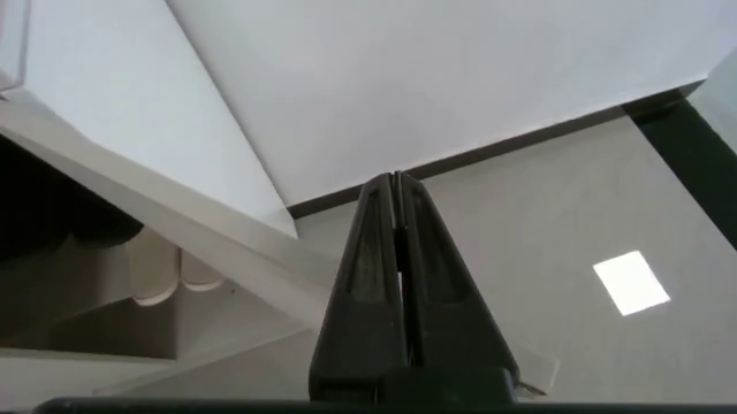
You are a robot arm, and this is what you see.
Between the spot at pixel <118, 372> and the spot at pixel <600, 114>, the greater distance from the camera belongs to the spot at pixel <600, 114>.
The spot at pixel <500, 181> lies at a distance from the spot at pixel <116, 337> of about 1023 millimeters.
Looking through the camera, the spot at pixel <663, 122> is about 1005 millimeters away.
The distance from the camera to the spot at pixel <615, 215> comes out to 941 millimeters.
